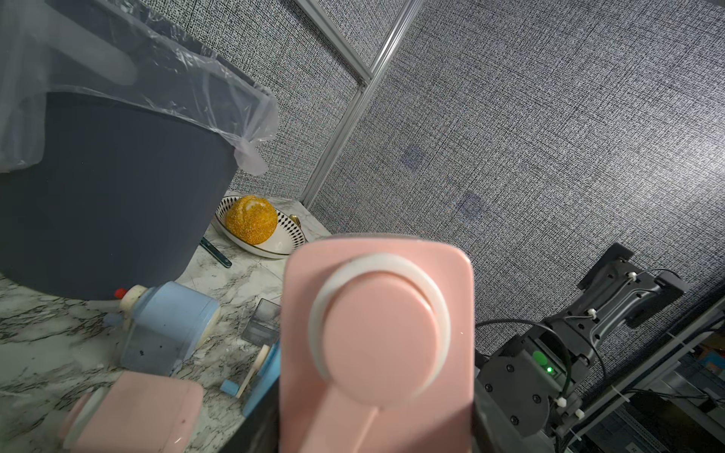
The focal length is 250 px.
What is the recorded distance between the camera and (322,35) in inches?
25.31

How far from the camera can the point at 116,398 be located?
0.585 feet

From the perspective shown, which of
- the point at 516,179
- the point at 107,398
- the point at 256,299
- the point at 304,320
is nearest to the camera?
the point at 304,320

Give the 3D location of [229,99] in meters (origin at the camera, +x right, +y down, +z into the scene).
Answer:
(-0.136, -0.118, 0.242)

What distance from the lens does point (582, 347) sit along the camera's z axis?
10.65 inches

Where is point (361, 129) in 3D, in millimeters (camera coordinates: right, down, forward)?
(-29, -324, 865)

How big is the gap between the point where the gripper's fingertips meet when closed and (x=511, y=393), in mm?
198

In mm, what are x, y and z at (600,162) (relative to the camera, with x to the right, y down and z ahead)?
(540, -151, 595)

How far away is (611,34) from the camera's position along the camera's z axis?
0.579 metres

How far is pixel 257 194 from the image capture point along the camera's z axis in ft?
2.531

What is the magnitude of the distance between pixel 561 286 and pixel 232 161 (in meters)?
0.754

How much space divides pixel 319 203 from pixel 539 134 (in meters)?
0.702

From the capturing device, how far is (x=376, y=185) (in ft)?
2.779

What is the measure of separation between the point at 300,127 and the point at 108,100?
59.9cm

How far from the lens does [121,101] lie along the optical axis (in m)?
0.198

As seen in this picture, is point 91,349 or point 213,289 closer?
point 91,349

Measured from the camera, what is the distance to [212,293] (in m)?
0.385

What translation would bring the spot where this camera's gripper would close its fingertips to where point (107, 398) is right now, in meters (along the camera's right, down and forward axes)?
(-0.184, 0.058, 0.081)

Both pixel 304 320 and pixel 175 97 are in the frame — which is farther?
pixel 175 97

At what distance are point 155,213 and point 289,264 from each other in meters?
0.278

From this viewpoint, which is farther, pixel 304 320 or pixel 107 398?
pixel 107 398

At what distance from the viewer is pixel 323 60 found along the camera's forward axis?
687 mm

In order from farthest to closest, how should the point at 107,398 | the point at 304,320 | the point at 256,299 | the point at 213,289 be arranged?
the point at 256,299 > the point at 213,289 > the point at 107,398 > the point at 304,320

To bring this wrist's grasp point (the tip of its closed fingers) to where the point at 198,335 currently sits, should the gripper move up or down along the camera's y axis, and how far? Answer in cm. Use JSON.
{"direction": "down", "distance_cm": 4.7}

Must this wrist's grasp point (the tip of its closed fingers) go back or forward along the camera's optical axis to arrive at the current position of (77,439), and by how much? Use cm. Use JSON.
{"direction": "forward", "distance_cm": 6.0}

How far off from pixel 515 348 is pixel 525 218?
512 millimetres
